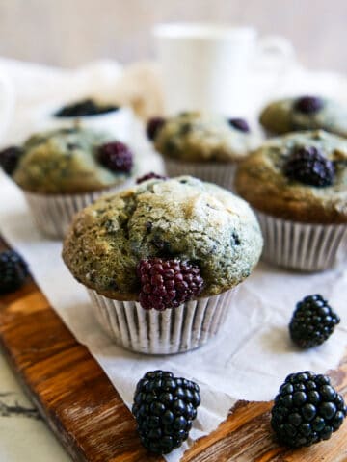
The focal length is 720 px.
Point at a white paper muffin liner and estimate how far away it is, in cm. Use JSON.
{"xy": [163, 322], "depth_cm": 30.7}
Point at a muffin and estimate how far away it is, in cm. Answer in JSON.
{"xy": [163, 261], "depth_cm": 28.2}
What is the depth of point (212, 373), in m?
0.303
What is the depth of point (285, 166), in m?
0.367
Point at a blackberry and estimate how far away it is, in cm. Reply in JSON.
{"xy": [165, 410], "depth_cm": 26.1}
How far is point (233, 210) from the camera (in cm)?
31.6
